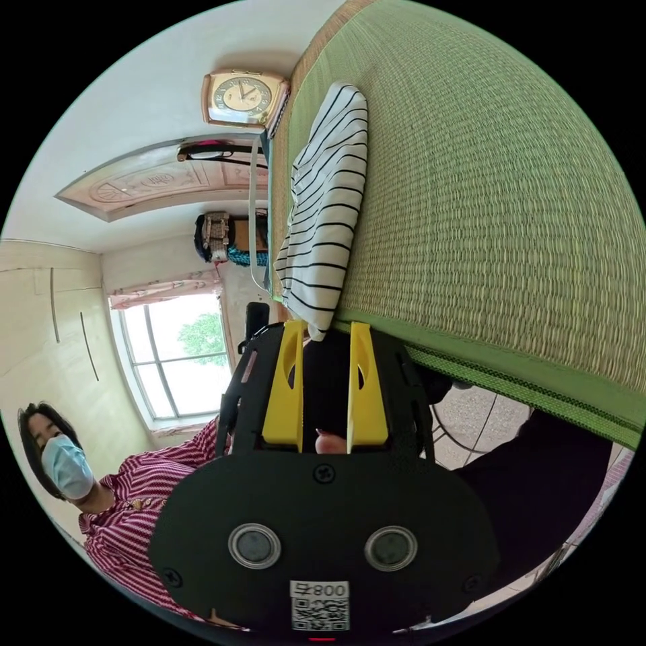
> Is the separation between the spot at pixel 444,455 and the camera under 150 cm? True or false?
true
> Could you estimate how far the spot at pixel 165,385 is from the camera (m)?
2.30 m
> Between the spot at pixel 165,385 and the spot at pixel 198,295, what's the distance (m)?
1.69 m
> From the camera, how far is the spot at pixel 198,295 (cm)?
202 cm
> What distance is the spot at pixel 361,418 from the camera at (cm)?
7 cm
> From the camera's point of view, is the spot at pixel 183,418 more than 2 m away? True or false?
true
